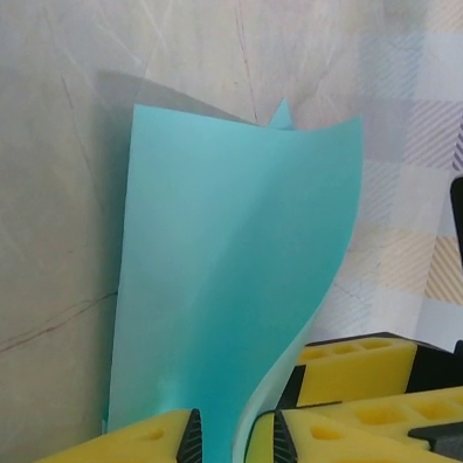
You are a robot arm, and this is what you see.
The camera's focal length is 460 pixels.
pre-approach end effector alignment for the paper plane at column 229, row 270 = left 0.2 centimetres, up 2.2 centimetres
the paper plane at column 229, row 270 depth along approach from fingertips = 2.9 centimetres
